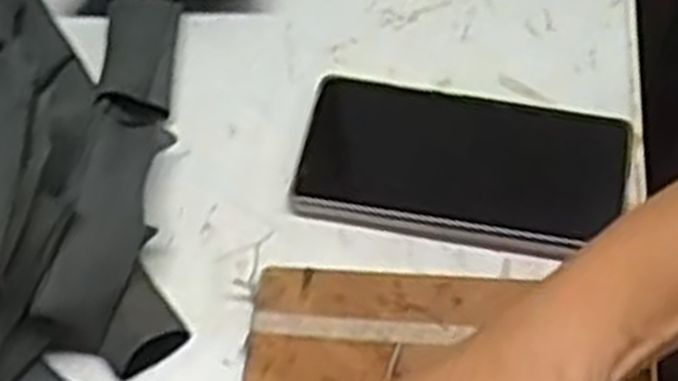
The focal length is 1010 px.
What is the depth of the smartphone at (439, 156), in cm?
49.9
